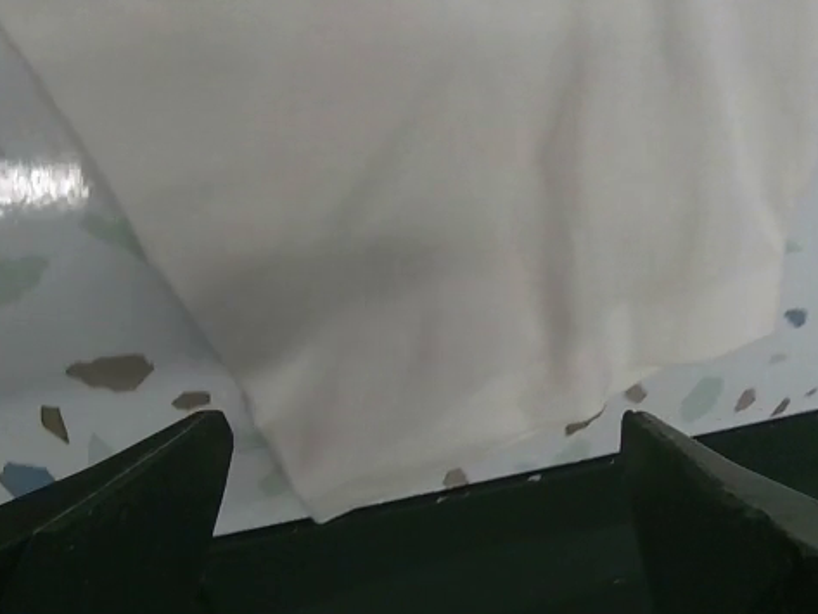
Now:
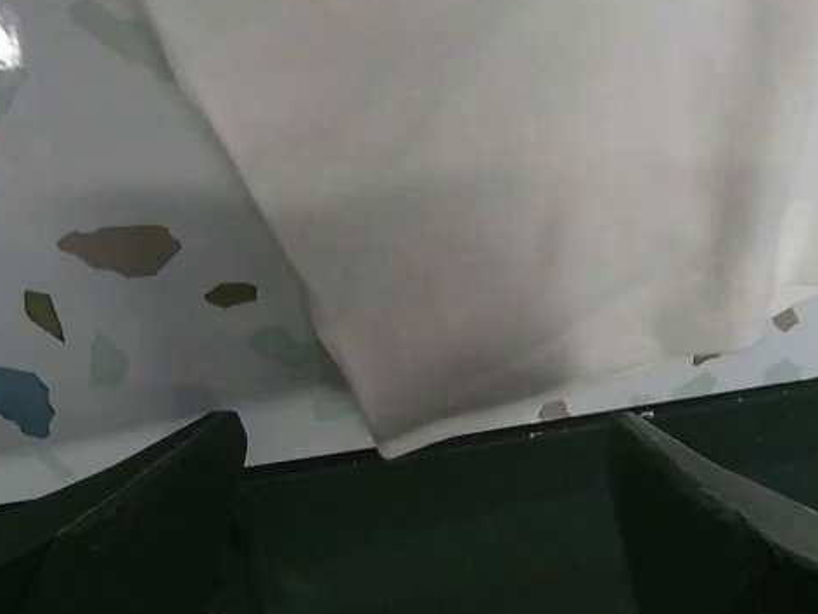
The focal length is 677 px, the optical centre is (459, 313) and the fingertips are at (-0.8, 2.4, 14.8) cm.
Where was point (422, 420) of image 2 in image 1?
[345, 490]
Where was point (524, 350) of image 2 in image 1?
[419, 426]
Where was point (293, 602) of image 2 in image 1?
out of view
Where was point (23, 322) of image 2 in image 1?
[39, 430]
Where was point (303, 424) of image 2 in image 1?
[251, 499]
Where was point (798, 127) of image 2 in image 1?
[596, 256]
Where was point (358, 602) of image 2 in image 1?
out of view
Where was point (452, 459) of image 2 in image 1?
[375, 522]
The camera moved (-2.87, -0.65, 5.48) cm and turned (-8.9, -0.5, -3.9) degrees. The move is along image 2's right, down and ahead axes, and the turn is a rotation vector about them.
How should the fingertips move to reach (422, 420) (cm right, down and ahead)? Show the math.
Same point in image 1: (345, 490)
Lens distortion: small
Without the rotation = (345, 490) rotated by (8.9, 0.5, 3.9) degrees = (346, 373)
Parallax in x = 346 − 422 = -76 px
Pixels from centre = 346 − 459 = -113 px
Depth = (focal length × move right − pixels from centre × move ahead) ÷ parallax = (677 × (-2.87) − (-113) × 5.48) ÷ (-76) = (-1942.99 − (-619.24)) ÷ (-76) = -1323.75 ÷ (-76) = 17.4 cm
Right of the camera = (x − centre x) × depth ÷ focal length = (422 − 459) × 17.4 ÷ 677 = -1.0 cm
Down from the camera = (y − centre y) × depth ÷ focal length = (420 − 313) × 17.4 ÷ 677 = 2.8 cm
From the fingertips = (right, down, depth) − fingertips = (-1.0, 2.8, 17.4) − (-0.8, 2.4, 14.8) = (-0.2, 0.4, 2.6) cm
Between the fingers? no
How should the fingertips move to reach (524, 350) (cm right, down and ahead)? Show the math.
Same point in image 1: (419, 426)
Lens distortion: small
Without the rotation = (419, 426) rotated by (8.9, 0.5, 3.9) degrees = (421, 317)
Parallax in x = 421 − 524 = -103 px
Pixels from centre = 421 − 459 = -38 px
Depth = (focal length × move right − pixels from centre × move ahead) ÷ parallax = (677 × (-2.87) − (-38) × 5.48) ÷ (-103) = (-1942.99 − (-208.24)) ÷ (-103) = -1734.75 ÷ (-103) = 16.8 cm
Right of the camera = (x − centre x) × depth ÷ focal length = (524 − 459) × 16.8 ÷ 677 = 1.6 cm
Down from the camera = (y − centre y) × depth ÷ focal length = (350 − 313) × 16.8 ÷ 677 = 0.9 cm
From the fingertips = (right, down, depth) − fingertips = (1.6, 0.9, 16.8) − (-0.8, 2.4, 14.8) = (2.4, -1.5, 2.0) cm
Between the fingers? no
